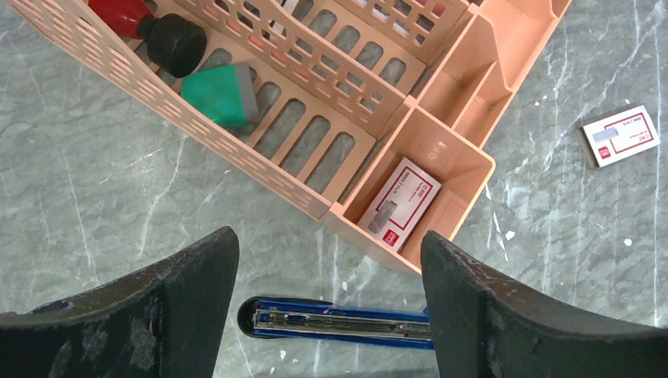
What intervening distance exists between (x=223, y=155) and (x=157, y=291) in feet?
0.737

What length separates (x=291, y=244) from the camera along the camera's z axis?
308 mm

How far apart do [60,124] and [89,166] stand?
3.9 centimetres

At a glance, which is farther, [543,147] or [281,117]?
[543,147]

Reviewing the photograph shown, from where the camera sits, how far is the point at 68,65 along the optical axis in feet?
1.009

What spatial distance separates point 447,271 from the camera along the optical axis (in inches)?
4.29

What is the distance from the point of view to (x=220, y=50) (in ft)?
1.051

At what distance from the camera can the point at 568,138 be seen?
350 mm

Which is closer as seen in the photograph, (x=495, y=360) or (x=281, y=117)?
(x=495, y=360)

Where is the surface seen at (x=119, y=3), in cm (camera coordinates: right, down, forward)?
(-15.2, -13.1, 28.4)

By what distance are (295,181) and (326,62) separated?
0.133 meters

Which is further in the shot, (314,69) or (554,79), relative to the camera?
(554,79)

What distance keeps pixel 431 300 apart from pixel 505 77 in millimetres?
246

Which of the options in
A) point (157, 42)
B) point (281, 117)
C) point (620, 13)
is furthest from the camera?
point (620, 13)

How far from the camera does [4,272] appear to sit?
282 millimetres

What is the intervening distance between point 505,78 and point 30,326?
0.331 meters

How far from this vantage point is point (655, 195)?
35.2 centimetres

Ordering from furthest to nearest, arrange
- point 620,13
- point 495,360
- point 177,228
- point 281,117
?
point 620,13 > point 281,117 > point 177,228 > point 495,360

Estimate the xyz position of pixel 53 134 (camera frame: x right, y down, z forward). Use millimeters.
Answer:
(-208, -40, 299)

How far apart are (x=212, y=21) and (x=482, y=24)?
0.199m

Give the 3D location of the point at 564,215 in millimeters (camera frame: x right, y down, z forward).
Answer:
(199, 23, 338)

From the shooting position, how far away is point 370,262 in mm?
313

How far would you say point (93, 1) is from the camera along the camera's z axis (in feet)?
0.930
